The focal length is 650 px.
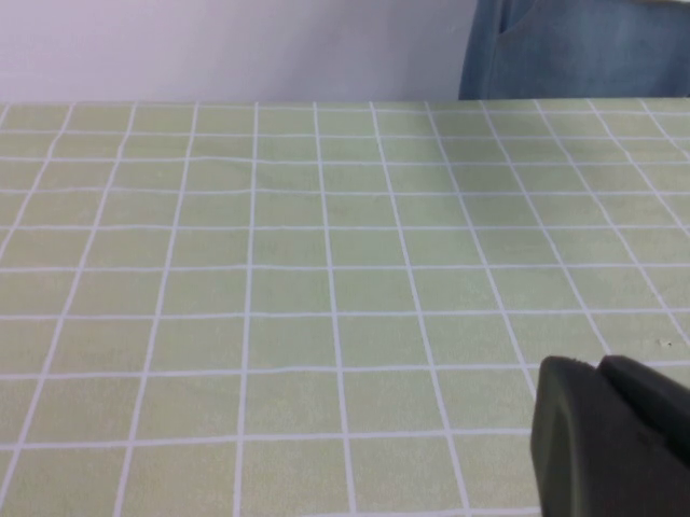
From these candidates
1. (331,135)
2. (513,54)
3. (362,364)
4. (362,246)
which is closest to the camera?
(362,364)

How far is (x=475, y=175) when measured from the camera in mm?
492

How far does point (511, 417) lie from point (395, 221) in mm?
167

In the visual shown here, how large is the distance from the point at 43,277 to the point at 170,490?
17.0cm

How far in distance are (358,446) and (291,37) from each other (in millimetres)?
520

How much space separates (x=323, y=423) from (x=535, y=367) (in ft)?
0.389

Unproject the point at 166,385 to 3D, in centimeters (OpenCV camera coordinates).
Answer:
(-8.9, 5.7, 33.3)

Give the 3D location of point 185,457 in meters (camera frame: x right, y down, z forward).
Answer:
(-0.071, 0.085, 0.302)

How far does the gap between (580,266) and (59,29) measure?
55.6 cm

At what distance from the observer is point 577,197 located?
0.475 meters

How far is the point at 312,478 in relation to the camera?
29.6cm

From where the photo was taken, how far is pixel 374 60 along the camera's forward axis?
0.728 meters

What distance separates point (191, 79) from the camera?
28.16 inches

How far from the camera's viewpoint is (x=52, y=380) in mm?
333

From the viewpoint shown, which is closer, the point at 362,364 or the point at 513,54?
the point at 362,364

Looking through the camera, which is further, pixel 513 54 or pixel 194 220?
pixel 513 54

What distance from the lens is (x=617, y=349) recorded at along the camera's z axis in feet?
1.190

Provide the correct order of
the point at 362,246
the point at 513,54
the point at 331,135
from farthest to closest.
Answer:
the point at 513,54
the point at 331,135
the point at 362,246

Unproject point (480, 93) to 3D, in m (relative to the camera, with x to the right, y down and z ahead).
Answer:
(0.145, -0.188, 0.685)

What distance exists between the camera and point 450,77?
74.5 cm

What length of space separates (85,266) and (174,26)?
37.7cm

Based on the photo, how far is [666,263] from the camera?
0.420 metres

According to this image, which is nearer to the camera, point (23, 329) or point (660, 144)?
point (23, 329)
